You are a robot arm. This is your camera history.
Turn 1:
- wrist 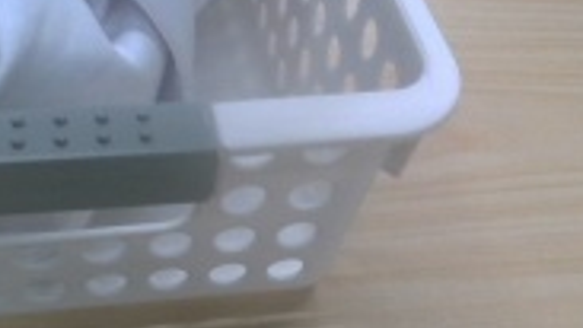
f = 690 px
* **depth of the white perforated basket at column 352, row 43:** 6.5 inches
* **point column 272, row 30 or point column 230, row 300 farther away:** point column 272, row 30
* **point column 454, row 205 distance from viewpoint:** 8.4 inches
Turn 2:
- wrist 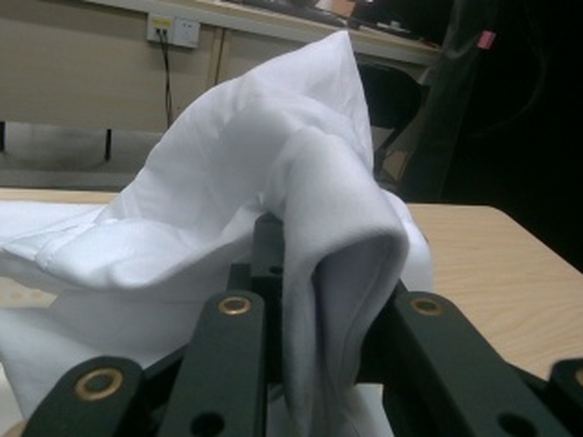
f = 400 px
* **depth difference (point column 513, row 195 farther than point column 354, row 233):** 54.9 inches
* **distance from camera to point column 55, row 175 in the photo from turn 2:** 60.1 inches
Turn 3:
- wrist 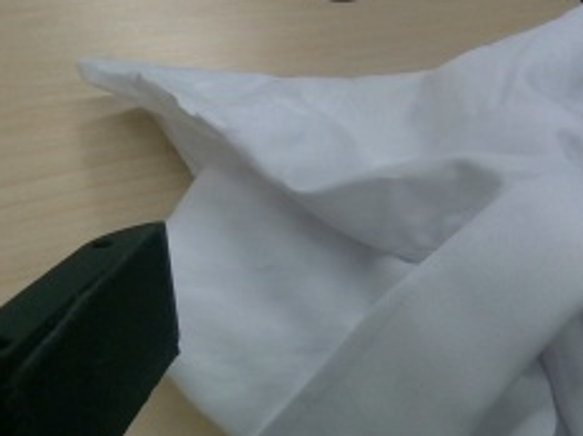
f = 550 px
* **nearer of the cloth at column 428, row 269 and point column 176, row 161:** the cloth at column 428, row 269
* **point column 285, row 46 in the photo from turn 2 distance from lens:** 60.8 inches
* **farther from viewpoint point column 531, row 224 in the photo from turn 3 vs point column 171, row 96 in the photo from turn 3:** point column 171, row 96 in the photo from turn 3
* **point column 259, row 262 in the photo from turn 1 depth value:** 6.4 inches
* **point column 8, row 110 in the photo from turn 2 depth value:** 49.6 inches
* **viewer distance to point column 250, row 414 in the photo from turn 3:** 5.9 inches
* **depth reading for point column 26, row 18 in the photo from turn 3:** 12.7 inches
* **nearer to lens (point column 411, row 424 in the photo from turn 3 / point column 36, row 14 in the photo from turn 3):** point column 411, row 424 in the photo from turn 3
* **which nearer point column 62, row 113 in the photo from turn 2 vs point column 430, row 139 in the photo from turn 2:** point column 62, row 113 in the photo from turn 2
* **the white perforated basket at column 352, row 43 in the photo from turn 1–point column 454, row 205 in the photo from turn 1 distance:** 2.9 inches
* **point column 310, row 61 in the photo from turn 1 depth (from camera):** 7.5 inches
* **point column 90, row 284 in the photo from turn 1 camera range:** 6.1 inches
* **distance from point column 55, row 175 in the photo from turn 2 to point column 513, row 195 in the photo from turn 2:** 68.7 inches
